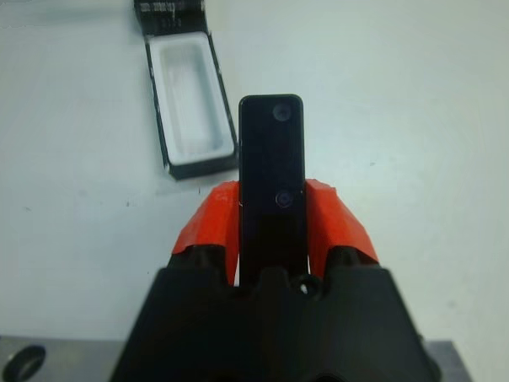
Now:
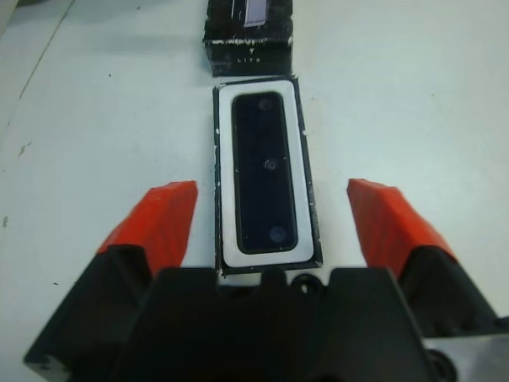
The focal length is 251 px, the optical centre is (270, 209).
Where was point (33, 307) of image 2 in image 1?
[6, 231]
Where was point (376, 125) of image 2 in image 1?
[276, 70]
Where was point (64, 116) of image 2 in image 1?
[11, 79]
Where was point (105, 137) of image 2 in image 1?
[52, 92]
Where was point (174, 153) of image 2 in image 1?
[116, 99]
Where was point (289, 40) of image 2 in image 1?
[202, 6]
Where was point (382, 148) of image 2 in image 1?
[281, 86]
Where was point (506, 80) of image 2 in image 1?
[365, 34]
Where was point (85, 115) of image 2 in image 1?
[31, 76]
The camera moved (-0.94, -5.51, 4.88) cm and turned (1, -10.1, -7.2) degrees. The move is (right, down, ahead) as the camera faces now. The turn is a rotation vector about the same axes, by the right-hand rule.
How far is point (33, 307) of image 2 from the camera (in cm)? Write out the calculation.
Same point in image 1: (6, 231)
Lens distortion: too large to triangulate
Depth ~ 13.2 cm
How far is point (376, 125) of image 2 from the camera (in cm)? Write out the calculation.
Same point in image 1: (276, 70)
Lens distortion: small
Corrected for the turn = (276, 70) rotated by (-1, 10.1, 7.2) degrees = (338, 77)
Parallax in y = 77 - 125 = -48 px
Pixels from centre = 77 - 209 = -132 px
Depth = (focal length * move down - pixels from centre * move ahead) / parallax = (251 * (-5.51) - (-132) * 4.88) / (-48) = (-1383.01 - (-644.16)) / (-48) = -738.85 / (-48) = 15.4 cm
